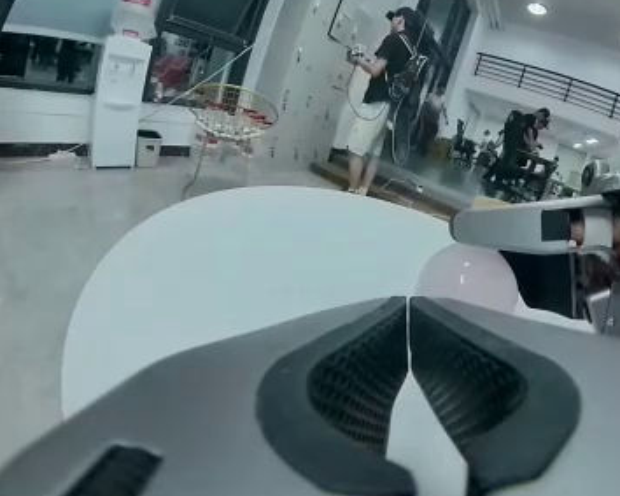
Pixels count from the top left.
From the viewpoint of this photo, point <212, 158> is 2.3 metres away.
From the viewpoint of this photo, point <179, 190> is 1.8 metres away.
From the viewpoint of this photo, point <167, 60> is 2.0 metres away.
